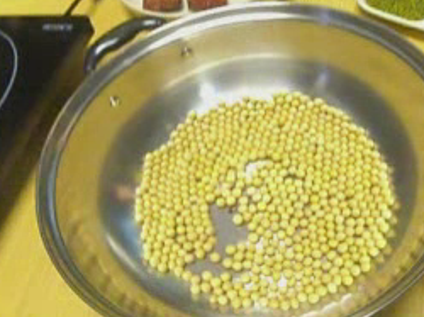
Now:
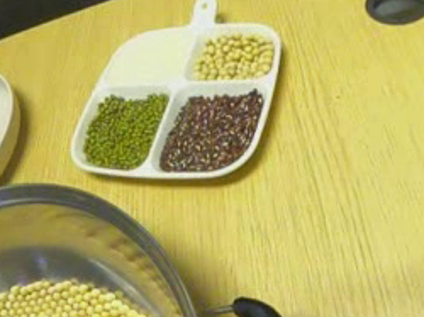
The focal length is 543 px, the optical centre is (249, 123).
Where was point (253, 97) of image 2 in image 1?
out of view
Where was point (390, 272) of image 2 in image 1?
out of view
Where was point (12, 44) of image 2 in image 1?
out of view
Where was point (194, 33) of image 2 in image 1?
out of view
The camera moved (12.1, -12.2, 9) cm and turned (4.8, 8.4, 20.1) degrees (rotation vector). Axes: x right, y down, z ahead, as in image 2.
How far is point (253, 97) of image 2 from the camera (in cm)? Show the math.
Match in image 1: out of view, so can't triangulate
Estimated depth ≈ 38.9 cm
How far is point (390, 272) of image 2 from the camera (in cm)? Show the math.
Match in image 1: out of view, so can't triangulate
Estimated depth ≈ 28.8 cm
